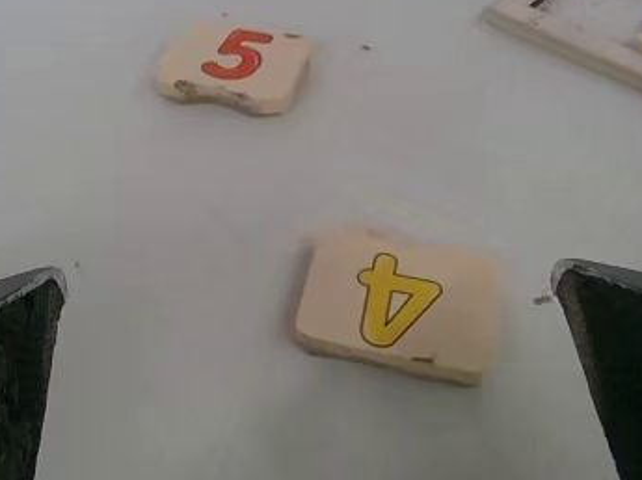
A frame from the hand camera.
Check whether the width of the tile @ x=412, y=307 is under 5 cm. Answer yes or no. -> yes
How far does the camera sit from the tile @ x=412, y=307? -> ~13.2 cm
